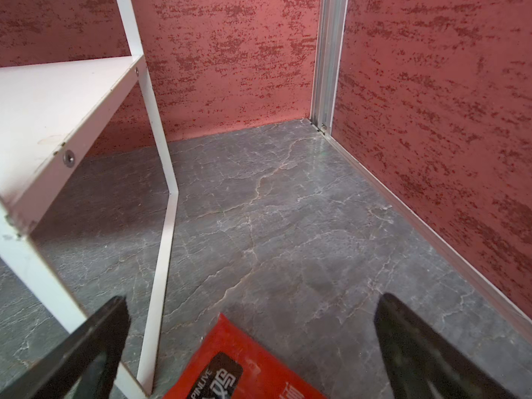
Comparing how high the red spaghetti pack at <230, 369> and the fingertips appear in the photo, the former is lower.
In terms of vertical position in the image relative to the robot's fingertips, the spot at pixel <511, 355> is further down.
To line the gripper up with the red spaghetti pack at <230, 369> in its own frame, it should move 0.4in left and 3.3in down.
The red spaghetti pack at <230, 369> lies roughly 3.5in from the fingertips.
